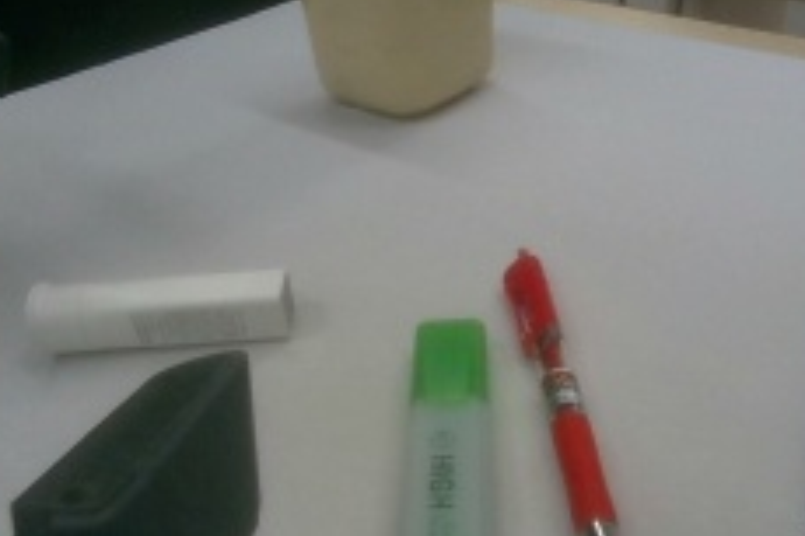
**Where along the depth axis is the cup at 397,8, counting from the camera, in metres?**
The depth of the cup at 397,8 is 0.38 m.

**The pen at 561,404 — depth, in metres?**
The pen at 561,404 sits 0.23 m from the camera.

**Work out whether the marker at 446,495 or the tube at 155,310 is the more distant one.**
Between the marker at 446,495 and the tube at 155,310, the object deeper in the scene is the tube.

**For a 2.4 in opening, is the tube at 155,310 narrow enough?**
Yes.

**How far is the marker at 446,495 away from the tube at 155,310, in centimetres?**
Straight-line distance, the marker at 446,495 to the tube at 155,310: 13 cm.

